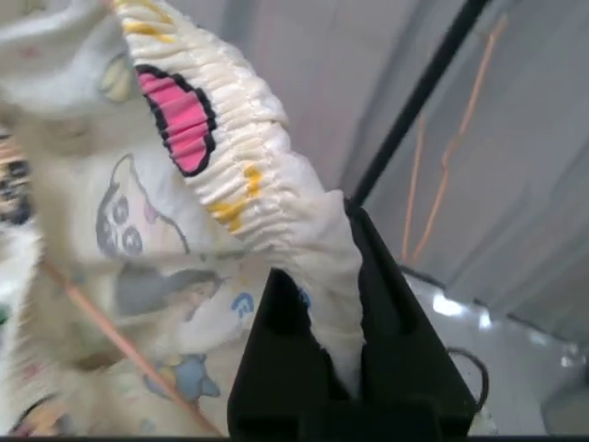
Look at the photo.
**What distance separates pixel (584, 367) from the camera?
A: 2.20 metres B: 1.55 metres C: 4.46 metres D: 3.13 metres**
B

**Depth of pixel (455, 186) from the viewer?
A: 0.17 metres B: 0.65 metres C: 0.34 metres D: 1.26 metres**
D

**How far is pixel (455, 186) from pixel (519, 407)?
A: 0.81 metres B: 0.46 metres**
A

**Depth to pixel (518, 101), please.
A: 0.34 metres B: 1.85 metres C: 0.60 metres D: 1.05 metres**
D

